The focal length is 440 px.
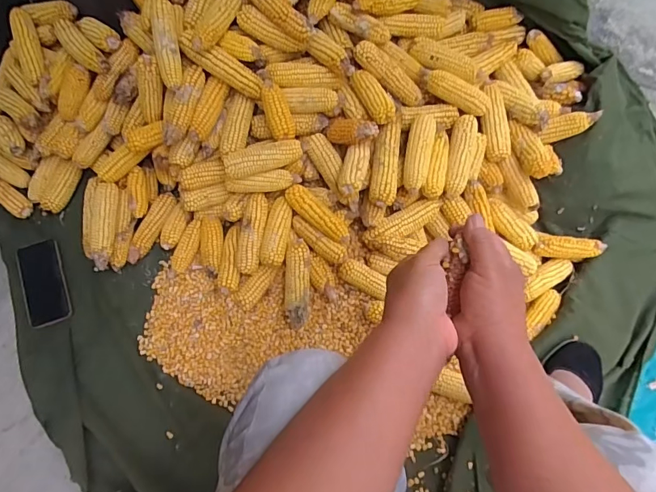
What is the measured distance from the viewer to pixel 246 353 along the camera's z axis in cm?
79.1

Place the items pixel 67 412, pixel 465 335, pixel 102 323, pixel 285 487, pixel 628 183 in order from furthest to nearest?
pixel 628 183
pixel 102 323
pixel 67 412
pixel 465 335
pixel 285 487

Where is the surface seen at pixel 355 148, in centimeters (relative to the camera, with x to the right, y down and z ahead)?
(4.7, -17.6, 80.2)

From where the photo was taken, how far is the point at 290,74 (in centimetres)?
79.3

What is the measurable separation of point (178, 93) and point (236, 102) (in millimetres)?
111

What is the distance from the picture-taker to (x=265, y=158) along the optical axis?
2.555 ft

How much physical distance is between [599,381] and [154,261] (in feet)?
2.705

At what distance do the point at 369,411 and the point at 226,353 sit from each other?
53.5 centimetres

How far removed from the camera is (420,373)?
34.1cm

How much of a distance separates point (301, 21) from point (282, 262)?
41.8 cm

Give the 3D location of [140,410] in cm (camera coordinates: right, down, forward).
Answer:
(-32.6, 28.7, 74.5)

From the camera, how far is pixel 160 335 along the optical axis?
0.794 m

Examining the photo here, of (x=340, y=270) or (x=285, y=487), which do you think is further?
(x=340, y=270)

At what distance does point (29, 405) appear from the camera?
29.42 inches

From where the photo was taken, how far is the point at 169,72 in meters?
0.746

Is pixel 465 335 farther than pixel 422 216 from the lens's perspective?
No

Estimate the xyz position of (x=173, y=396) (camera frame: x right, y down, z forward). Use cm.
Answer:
(-27.5, 26.8, 76.7)

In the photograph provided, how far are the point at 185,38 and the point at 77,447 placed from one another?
720 mm

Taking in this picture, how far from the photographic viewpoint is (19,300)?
78.9 cm

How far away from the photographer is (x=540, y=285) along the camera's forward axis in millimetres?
885

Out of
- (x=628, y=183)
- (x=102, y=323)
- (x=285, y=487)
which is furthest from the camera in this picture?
(x=628, y=183)

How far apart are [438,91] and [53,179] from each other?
77.6 centimetres

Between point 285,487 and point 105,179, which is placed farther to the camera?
point 105,179
